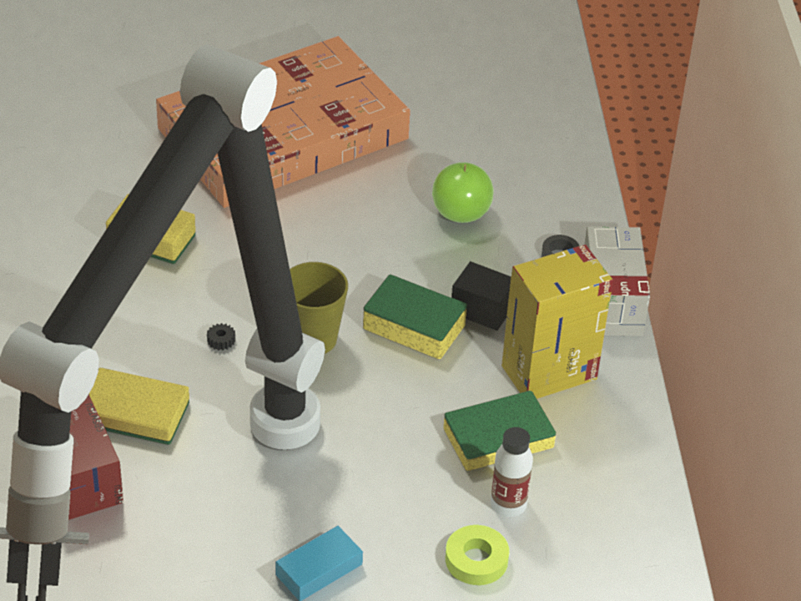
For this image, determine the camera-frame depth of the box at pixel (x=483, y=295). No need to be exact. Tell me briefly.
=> I'd estimate 247 centimetres.
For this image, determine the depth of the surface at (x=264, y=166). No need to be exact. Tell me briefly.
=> I'd estimate 198 centimetres.
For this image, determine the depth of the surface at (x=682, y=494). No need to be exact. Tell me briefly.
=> I'd estimate 231 centimetres.
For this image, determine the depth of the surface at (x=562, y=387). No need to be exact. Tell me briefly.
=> I'd estimate 242 centimetres.
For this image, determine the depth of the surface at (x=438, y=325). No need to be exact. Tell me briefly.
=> I'd estimate 244 centimetres.
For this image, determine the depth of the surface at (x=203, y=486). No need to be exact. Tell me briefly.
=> I'd estimate 229 centimetres.
